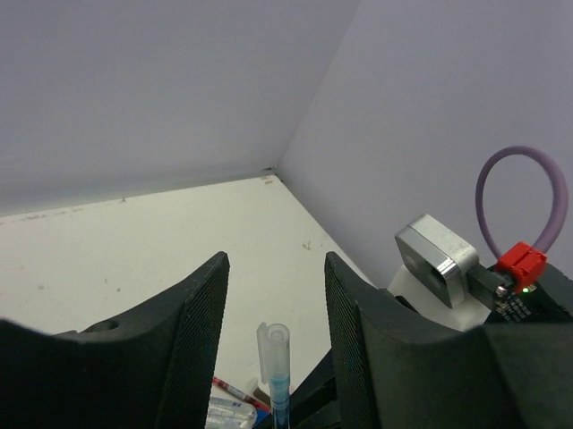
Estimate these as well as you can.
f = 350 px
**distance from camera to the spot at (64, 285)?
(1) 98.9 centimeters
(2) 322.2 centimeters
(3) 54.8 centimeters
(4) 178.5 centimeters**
(3)

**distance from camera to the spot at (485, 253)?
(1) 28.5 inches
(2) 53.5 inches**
(1)

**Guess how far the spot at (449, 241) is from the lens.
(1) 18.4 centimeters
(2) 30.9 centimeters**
(1)

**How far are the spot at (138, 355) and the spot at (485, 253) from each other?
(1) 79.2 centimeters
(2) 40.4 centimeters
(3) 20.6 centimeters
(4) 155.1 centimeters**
(1)

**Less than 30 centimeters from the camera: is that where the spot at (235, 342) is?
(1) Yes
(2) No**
(2)

